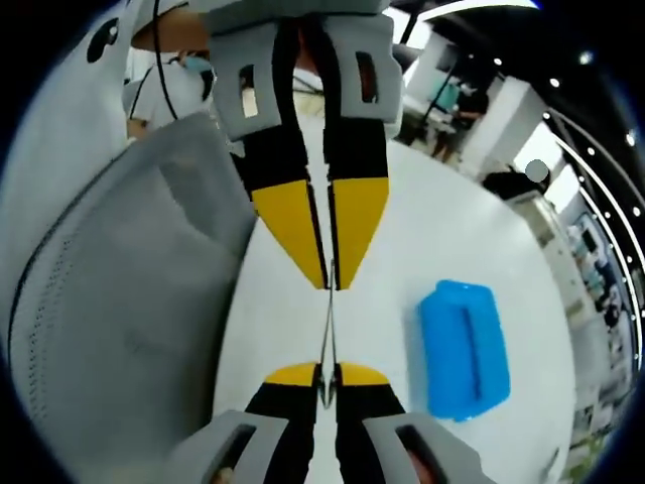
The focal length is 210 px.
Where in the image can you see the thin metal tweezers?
[328, 327]

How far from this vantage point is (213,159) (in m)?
0.196

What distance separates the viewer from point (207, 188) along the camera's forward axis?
8.28 inches

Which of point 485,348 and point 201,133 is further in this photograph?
point 485,348

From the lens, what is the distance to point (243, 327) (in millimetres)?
194

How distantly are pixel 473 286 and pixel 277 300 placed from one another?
25.7 centimetres

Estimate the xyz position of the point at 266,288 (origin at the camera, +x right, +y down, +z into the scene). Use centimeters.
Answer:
(-6.4, 3.5, 22.4)

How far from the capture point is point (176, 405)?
0.402ft

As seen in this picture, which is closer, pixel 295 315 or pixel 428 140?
pixel 295 315

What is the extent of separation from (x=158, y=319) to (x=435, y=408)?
30.7 centimetres

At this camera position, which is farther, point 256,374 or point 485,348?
point 485,348

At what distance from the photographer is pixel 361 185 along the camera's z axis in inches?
2.81

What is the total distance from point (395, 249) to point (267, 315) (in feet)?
0.684

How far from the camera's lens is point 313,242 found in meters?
0.081

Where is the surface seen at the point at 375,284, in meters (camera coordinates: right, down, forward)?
(0.064, 0.036, 0.266)

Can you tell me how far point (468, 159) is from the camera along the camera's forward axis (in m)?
2.779

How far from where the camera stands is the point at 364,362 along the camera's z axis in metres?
0.205

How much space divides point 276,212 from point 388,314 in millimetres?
213
